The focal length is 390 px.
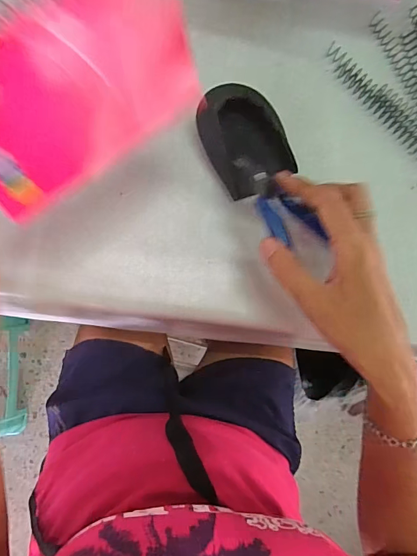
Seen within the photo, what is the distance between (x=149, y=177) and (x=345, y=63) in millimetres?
205

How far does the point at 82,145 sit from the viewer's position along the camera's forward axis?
22.0 cm

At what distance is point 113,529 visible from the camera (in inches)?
9.94

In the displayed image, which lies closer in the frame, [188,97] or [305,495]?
[188,97]

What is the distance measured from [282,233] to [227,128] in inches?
3.90

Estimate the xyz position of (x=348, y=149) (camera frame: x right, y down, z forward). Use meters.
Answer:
(0.126, -0.114, 0.377)

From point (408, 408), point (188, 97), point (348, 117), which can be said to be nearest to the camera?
point (188, 97)

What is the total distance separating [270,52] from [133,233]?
20.6 cm

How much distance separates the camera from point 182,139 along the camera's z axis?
345mm

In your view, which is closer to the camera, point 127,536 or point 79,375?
point 127,536

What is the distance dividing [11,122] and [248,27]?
264 millimetres

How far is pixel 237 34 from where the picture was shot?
36.9 centimetres

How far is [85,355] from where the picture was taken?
499 mm

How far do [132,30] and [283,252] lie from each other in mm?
159

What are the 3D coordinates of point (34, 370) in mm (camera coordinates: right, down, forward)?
(-483, 258, 1021)

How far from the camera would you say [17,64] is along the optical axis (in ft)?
0.587

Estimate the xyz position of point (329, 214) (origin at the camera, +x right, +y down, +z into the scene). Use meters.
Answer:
(0.081, -0.041, 0.278)

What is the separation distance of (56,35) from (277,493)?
41.9cm

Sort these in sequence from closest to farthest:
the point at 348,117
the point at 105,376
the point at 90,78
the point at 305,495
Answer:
1. the point at 90,78
2. the point at 348,117
3. the point at 105,376
4. the point at 305,495

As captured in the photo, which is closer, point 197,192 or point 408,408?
point 408,408

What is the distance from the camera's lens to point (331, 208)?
27.9cm

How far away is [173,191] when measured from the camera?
34.0 centimetres

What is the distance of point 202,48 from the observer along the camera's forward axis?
1.177 feet
